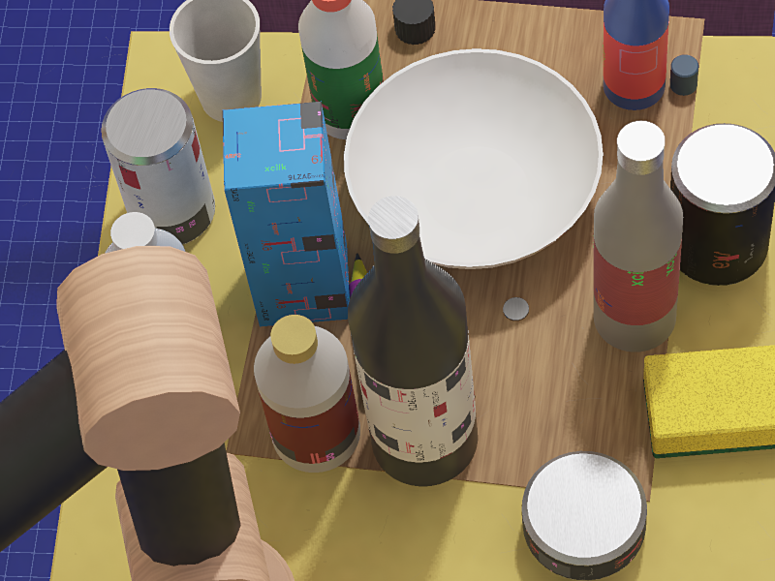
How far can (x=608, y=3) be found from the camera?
1.668 m

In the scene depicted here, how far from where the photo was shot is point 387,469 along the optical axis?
160.5cm

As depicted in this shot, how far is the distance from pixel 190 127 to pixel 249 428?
0.720ft

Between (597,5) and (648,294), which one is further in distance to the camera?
(597,5)

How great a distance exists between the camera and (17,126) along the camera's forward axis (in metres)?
2.703

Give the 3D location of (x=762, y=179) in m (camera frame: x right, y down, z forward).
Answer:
(0.259, -0.077, 1.580)

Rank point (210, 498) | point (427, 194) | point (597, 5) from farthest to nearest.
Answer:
point (597, 5), point (427, 194), point (210, 498)

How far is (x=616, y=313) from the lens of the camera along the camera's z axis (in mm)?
1603

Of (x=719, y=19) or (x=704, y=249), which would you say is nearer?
(x=704, y=249)

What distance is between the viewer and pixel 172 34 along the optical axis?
1703 mm

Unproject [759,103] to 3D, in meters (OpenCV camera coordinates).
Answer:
(0.283, -0.143, 1.744)

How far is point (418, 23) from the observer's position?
1.771m

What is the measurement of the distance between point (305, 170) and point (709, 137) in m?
0.293

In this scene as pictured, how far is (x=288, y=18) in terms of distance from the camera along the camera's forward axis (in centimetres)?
232.3

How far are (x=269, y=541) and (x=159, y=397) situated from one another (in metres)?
0.430

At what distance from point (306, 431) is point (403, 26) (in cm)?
37.8

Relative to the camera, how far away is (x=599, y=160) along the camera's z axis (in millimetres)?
1665
